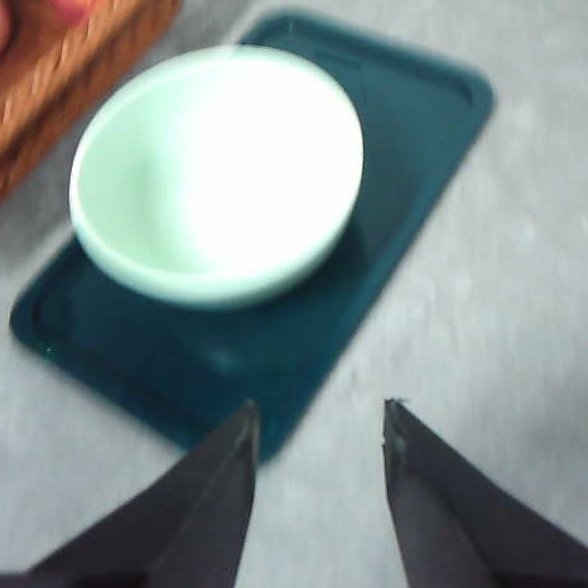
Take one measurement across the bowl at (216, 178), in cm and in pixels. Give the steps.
Real span ≈ 13.1 cm
Opposite edges: (79, 147), (354, 202)
Apparent span = √((354 - 79)² + (202 - 147)²) = 280 px
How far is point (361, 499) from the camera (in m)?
0.250
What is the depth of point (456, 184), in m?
0.313
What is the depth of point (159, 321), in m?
0.293
